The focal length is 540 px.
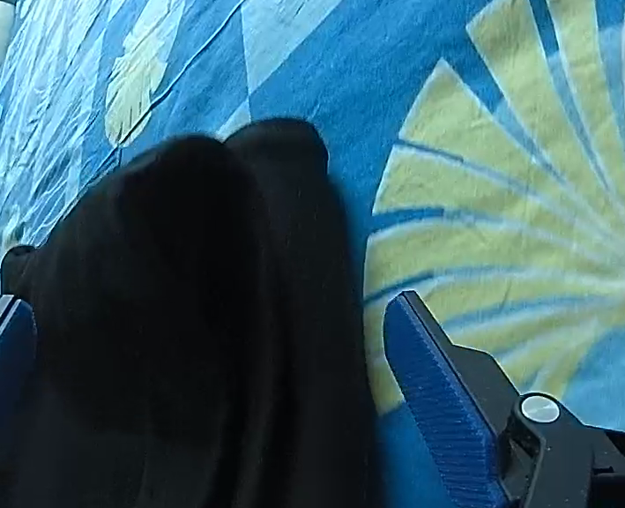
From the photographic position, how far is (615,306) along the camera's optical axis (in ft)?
0.324

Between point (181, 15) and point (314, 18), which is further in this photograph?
point (181, 15)

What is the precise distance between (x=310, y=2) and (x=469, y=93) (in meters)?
0.095

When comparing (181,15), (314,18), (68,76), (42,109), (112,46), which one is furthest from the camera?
(42,109)

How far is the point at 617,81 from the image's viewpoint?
102 millimetres

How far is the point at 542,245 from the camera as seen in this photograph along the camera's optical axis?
115 millimetres

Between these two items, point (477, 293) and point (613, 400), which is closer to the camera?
point (613, 400)

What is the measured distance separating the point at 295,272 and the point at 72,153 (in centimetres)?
37.0

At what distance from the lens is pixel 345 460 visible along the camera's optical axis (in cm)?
13.2

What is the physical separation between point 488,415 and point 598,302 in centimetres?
3.9

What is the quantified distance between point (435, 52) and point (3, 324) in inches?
5.20

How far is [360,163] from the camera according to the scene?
165mm

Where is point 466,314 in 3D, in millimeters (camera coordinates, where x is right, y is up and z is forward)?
(38, -15, 128)

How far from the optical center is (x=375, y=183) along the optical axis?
0.523 feet

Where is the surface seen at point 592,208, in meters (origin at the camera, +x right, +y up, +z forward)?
(0.061, 0.007, 0.106)

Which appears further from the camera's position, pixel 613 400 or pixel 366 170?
pixel 366 170

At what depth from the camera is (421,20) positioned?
5.93 inches

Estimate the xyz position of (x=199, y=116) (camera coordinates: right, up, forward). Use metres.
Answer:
(-0.056, 0.068, 0.258)

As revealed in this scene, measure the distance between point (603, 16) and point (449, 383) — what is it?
89 millimetres

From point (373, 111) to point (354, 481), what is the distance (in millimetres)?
108

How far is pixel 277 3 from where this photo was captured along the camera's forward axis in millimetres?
218

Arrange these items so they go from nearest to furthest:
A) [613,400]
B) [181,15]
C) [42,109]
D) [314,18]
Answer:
[613,400] < [314,18] < [181,15] < [42,109]

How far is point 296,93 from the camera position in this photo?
198mm
